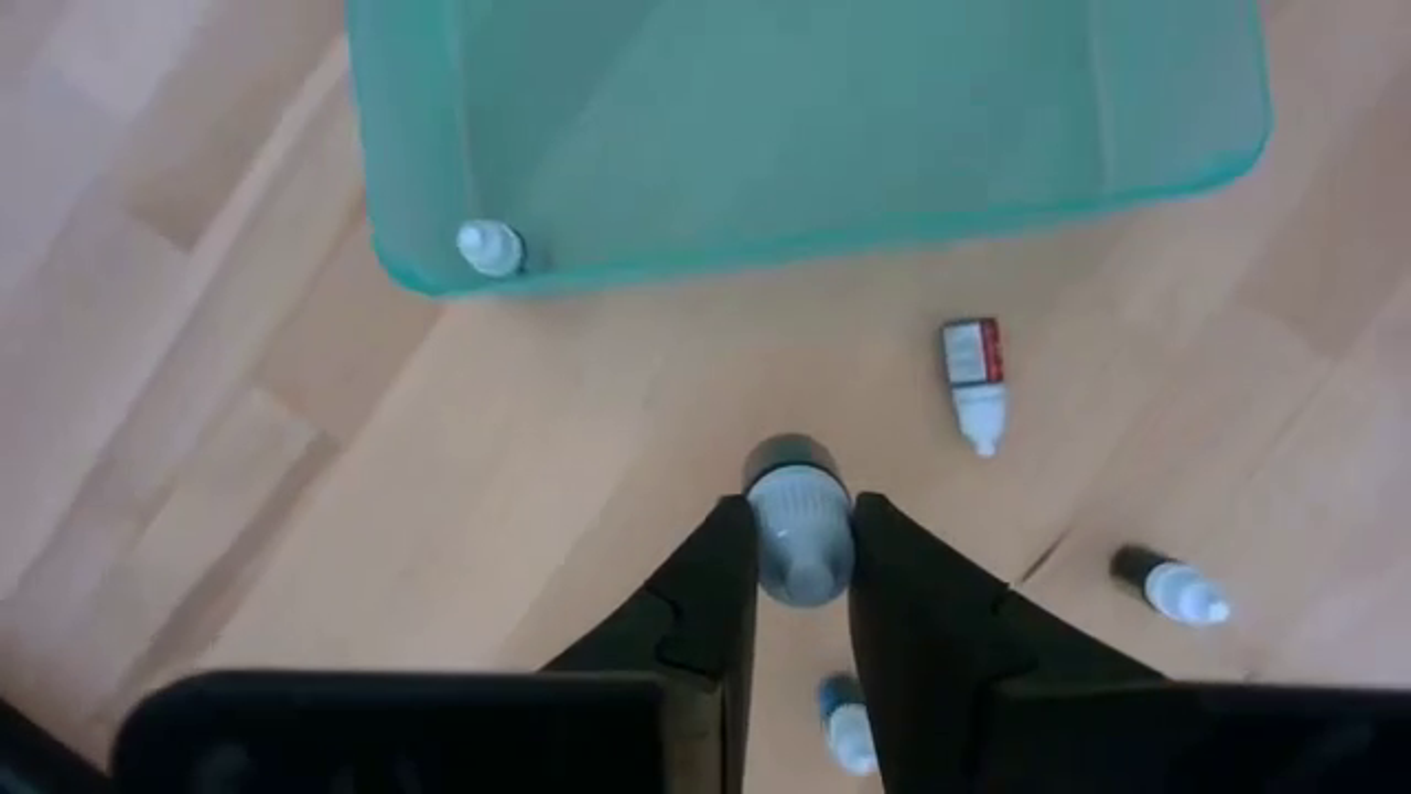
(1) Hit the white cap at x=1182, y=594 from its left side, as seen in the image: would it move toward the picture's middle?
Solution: No.
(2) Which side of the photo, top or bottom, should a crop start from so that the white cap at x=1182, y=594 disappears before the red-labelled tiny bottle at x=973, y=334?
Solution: Bottom.
